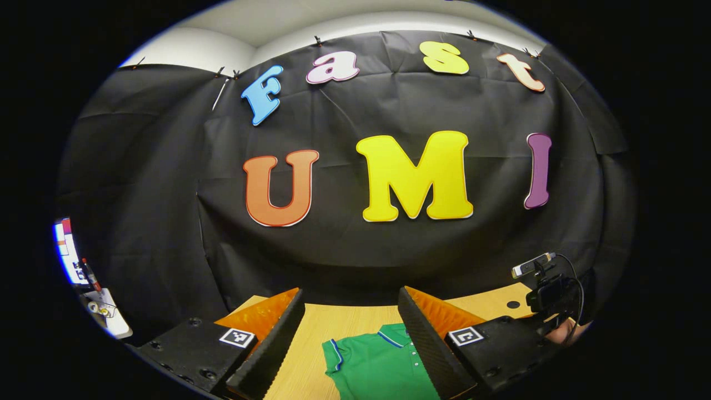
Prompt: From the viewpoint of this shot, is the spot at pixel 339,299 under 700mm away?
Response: Yep

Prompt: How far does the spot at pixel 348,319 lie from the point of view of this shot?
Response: Approx. 389mm

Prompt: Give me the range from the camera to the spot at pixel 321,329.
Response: Approx. 347mm

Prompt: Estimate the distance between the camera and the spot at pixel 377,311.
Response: Approx. 416mm

